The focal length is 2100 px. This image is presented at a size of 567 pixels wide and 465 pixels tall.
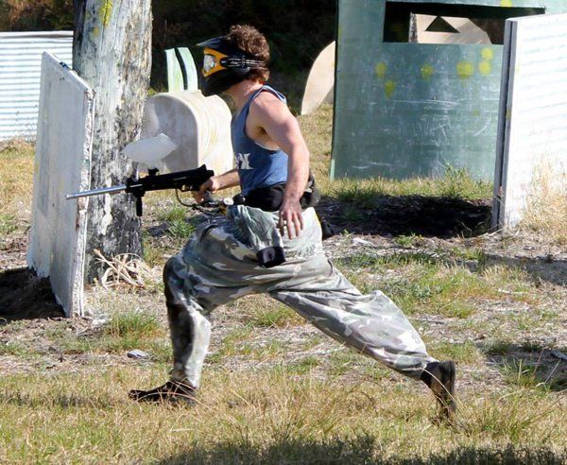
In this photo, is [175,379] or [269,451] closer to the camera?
[269,451]

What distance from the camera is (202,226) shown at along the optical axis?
905 centimetres

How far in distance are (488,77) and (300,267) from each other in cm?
1357

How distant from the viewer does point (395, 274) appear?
14625 millimetres

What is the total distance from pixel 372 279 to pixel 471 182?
6.22 meters

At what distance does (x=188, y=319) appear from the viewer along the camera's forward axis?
890 cm

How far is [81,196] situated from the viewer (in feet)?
30.0

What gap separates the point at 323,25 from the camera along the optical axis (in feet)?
137

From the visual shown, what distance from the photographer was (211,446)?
7.77m

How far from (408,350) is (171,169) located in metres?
14.7

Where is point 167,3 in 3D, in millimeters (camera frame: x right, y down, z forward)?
(-2339, -4631, 42344)

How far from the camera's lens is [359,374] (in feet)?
34.9

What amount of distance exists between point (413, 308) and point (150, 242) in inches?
146

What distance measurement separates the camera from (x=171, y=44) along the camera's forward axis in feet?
133

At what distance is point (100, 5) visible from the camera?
13547 mm

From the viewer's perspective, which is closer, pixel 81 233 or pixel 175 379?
pixel 175 379

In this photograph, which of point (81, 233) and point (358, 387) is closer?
point (358, 387)

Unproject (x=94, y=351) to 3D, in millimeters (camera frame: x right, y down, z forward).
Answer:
(-1055, 664, 11727)

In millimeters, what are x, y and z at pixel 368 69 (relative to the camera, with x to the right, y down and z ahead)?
(903, -1739, 22359)

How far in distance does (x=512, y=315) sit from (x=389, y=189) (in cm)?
729

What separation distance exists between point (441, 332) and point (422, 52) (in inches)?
400

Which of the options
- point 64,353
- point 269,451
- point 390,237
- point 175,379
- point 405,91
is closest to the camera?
point 269,451

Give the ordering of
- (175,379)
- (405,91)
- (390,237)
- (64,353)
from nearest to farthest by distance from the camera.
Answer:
1. (175,379)
2. (64,353)
3. (390,237)
4. (405,91)
